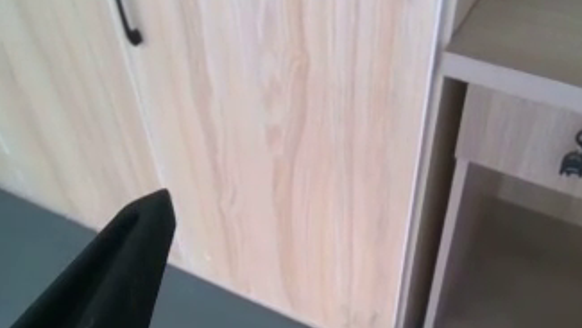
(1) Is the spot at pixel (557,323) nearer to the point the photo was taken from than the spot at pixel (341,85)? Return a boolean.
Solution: false
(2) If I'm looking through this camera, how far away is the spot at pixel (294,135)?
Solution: 744 millimeters from the camera.
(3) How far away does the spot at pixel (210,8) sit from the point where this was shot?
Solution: I'd estimate 687 millimeters.
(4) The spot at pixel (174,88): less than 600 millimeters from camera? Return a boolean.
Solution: false
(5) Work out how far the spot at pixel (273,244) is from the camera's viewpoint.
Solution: It's 908 millimeters away.
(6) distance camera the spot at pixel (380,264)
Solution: Its depth is about 820 millimeters.
